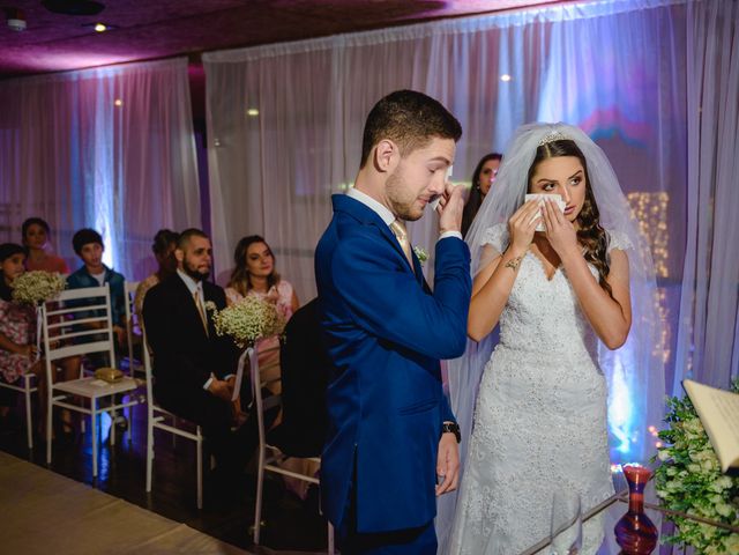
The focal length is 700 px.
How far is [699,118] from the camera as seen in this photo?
13.2 ft

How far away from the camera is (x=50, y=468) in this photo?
176 inches

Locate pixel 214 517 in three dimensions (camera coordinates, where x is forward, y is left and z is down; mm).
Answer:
(3807, 842, 1299)

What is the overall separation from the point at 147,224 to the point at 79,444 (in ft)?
10.1

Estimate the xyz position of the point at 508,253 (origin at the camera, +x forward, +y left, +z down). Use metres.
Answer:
(2.29, -0.45, -0.08)

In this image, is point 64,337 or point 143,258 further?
point 143,258

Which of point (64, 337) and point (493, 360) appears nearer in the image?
point (493, 360)

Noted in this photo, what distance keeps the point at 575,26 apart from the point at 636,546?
388 cm

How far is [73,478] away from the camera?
4285mm

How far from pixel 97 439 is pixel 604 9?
14.8 feet

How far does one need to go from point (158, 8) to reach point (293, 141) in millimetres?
1622

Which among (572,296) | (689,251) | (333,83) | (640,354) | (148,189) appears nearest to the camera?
(572,296)

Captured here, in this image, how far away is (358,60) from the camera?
5.56 metres

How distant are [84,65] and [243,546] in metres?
6.07

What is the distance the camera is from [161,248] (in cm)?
579

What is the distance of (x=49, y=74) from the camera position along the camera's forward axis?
838cm

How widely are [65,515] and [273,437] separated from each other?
3.21 feet

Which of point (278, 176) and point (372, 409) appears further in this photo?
point (278, 176)

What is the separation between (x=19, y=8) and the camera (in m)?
4.96

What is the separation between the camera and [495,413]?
2.46 m

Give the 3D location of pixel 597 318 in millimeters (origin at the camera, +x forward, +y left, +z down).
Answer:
(2229, -724, 130)

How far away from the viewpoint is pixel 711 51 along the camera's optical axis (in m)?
3.94

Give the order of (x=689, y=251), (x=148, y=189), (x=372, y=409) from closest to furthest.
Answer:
(x=372, y=409) → (x=689, y=251) → (x=148, y=189)
